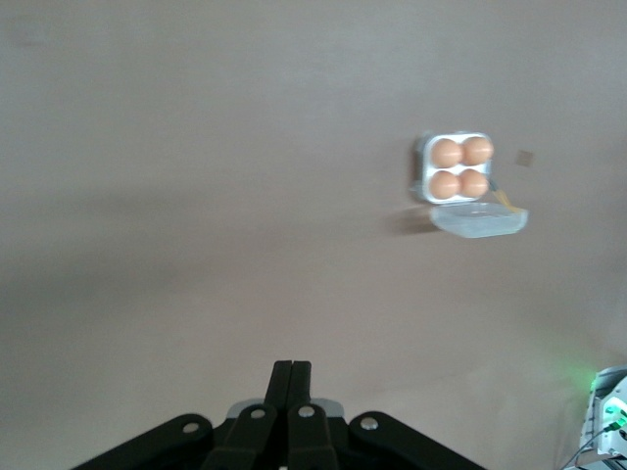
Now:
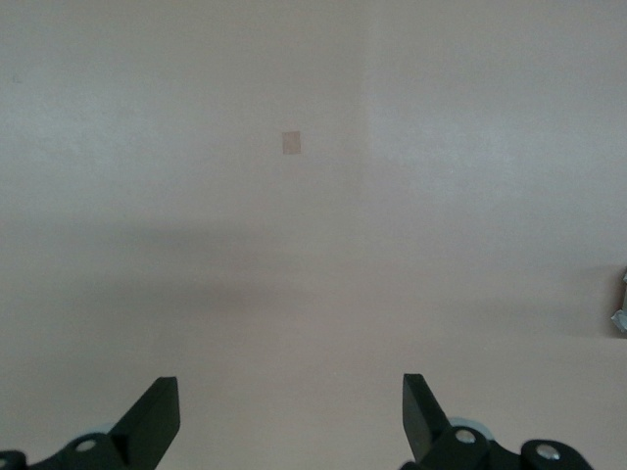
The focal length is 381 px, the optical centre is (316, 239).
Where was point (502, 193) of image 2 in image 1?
[287, 75]
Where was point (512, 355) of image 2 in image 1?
[327, 240]
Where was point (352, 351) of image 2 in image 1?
[165, 263]
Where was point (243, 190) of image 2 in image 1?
out of view
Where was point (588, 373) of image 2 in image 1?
[396, 243]
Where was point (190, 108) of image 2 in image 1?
out of view
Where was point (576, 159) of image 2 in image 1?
[355, 31]
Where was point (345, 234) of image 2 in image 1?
[124, 139]
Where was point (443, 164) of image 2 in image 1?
[217, 48]
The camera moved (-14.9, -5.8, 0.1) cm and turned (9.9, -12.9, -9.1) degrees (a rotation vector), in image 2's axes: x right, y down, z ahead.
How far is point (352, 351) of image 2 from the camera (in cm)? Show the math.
In image 1: (165, 263)
Lens distortion: small
Corrected for the turn = (165, 263) rotated by (-9.9, 12.9, 9.1) degrees = (249, 310)
Shift in x = 249 - 352 = -103 px
Pixels from centre = 249 - 316 = -67 px
Depth = (focal length × move right - pixels from centre × move ahead) / shift = (381 × (-14.9) - (-67) × 0.1) / (-103) = (-5676.9 - (-6.7)) / (-103) = -5670.2 / (-103) = 55.1 cm
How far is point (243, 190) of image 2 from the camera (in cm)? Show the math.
In image 1: out of view, so can't triangulate
Estimated depth ≈ 51.3 cm
